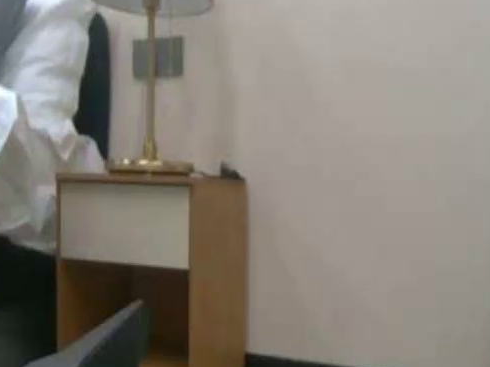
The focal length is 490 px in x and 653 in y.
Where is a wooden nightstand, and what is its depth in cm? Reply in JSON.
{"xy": [162, 240], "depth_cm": 116.2}
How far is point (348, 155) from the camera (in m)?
1.366
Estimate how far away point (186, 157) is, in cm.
150.5
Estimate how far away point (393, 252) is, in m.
1.347
